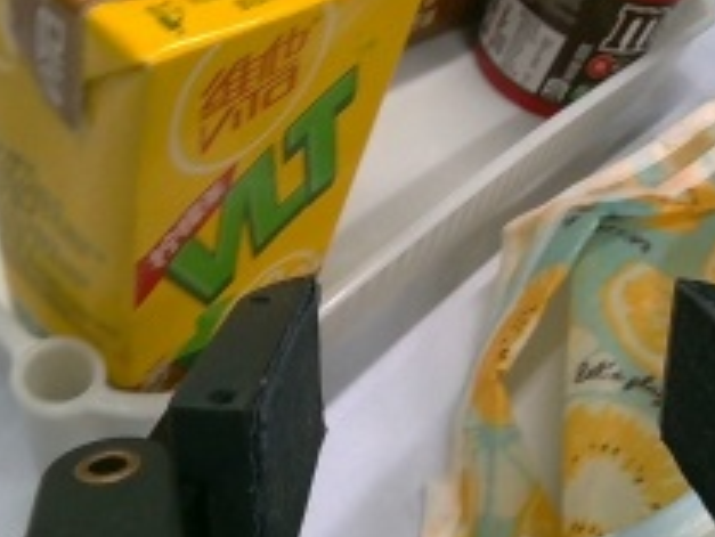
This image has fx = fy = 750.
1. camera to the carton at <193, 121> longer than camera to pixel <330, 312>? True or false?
false
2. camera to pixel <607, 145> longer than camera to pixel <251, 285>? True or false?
true
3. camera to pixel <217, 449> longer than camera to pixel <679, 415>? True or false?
false
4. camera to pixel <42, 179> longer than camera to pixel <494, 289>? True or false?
false
